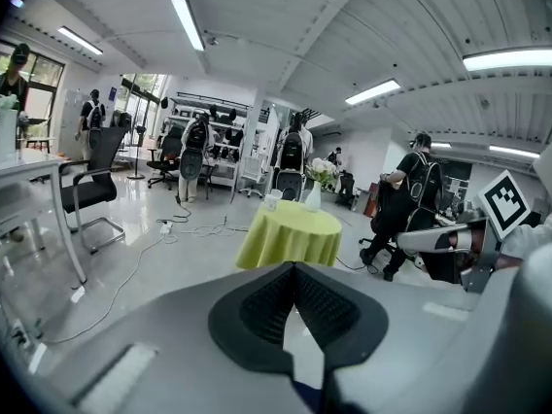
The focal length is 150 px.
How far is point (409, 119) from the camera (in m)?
2.88
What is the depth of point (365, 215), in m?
4.06
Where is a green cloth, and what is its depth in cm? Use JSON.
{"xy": [291, 234], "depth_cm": 64.2}
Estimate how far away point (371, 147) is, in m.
4.24
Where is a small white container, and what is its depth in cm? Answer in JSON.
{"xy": [273, 201], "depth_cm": 75.9}
